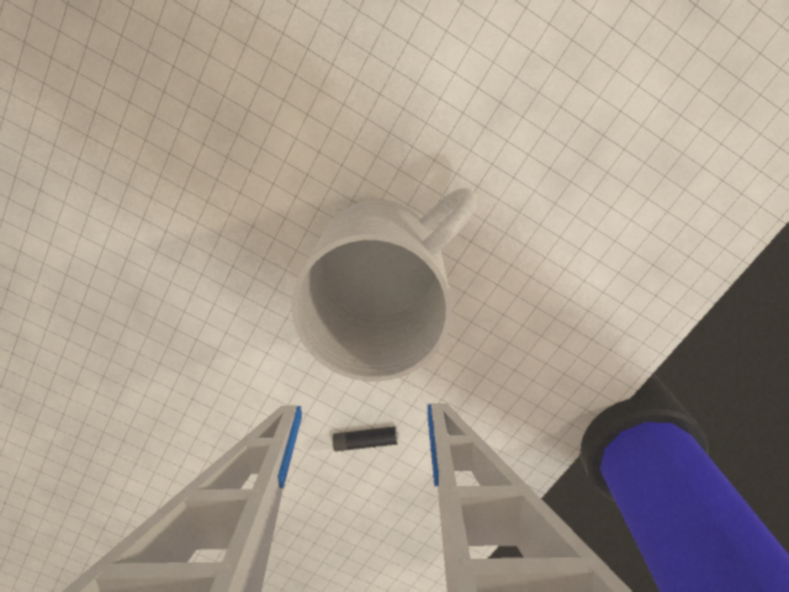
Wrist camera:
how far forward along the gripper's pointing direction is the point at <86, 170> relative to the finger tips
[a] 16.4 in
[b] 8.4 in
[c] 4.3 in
[b] 8.4 in
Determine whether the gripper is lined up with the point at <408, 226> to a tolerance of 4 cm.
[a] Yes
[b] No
[a] Yes
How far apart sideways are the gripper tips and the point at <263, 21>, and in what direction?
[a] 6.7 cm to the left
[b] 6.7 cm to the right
[a] 6.7 cm to the left
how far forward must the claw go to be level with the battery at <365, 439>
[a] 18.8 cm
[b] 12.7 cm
[a] 18.8 cm
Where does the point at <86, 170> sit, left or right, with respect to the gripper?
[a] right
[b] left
[b] left
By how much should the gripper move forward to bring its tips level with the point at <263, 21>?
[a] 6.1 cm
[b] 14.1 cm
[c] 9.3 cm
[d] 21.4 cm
[d] 21.4 cm
